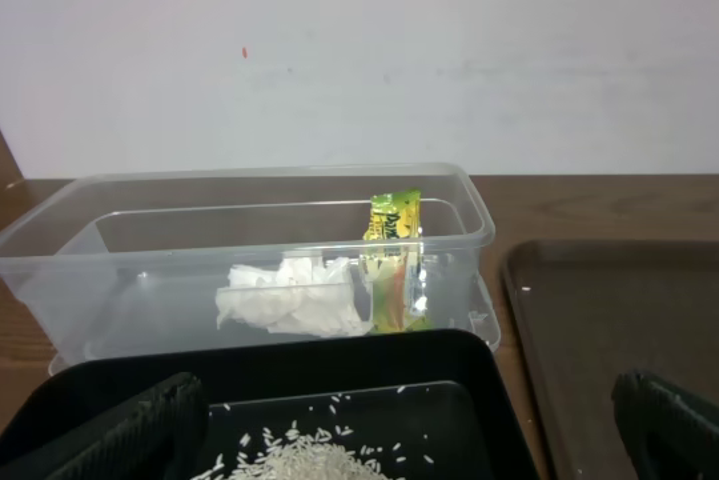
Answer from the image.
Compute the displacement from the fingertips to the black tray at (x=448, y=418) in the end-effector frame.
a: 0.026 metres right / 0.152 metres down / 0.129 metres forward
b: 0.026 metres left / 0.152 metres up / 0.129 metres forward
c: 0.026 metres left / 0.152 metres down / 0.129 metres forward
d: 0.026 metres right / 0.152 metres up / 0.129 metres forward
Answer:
a: 0.026 metres right / 0.152 metres down / 0.129 metres forward
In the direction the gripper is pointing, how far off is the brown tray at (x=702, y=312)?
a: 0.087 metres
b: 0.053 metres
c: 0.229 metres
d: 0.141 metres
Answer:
c: 0.229 metres
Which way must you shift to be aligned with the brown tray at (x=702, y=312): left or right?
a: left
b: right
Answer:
b: right
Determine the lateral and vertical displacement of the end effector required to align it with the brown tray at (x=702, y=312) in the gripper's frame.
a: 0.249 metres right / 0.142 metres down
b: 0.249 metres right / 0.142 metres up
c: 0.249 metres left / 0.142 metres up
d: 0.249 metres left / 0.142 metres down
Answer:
a: 0.249 metres right / 0.142 metres down
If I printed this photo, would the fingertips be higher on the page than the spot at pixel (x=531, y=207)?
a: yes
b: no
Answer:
b: no
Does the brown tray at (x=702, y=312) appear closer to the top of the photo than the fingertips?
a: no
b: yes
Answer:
b: yes
